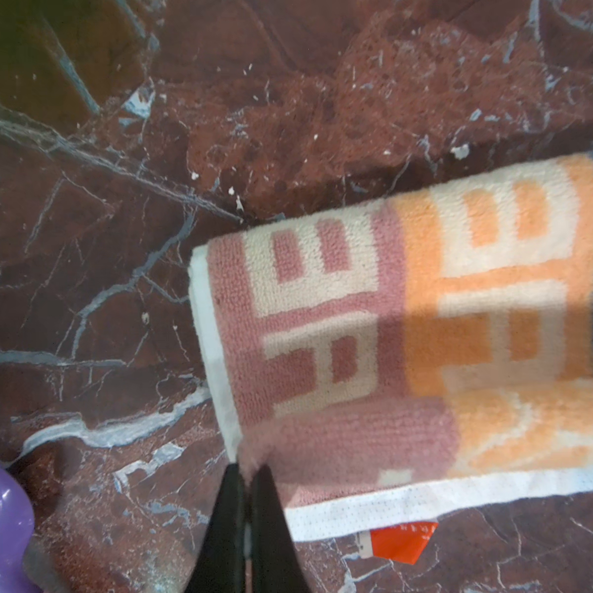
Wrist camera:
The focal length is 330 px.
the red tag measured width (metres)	0.014
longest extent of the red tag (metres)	0.026
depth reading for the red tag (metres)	0.133
